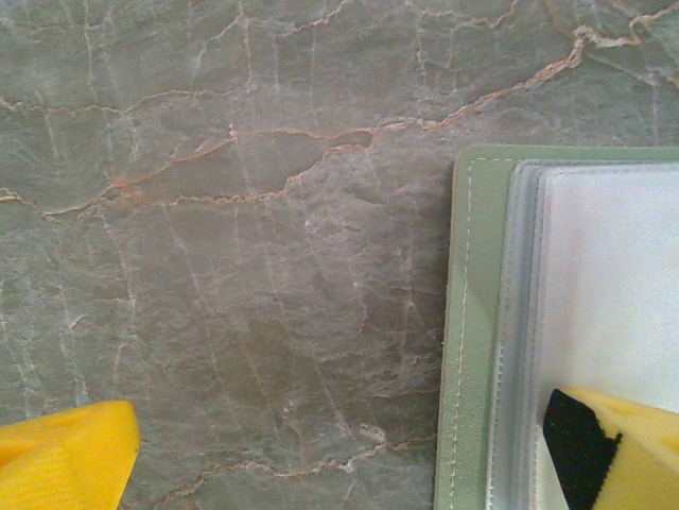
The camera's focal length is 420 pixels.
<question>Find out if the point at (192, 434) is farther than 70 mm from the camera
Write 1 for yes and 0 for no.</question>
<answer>1</answer>
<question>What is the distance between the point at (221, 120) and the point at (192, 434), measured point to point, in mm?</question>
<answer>88</answer>
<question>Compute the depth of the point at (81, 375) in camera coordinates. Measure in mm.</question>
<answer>123</answer>
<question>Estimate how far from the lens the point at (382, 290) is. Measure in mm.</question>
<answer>109</answer>
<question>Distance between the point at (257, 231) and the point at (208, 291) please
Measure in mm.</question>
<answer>22</answer>
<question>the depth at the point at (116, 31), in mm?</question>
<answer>115</answer>
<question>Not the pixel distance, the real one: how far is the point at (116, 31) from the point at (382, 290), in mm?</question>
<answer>103</answer>
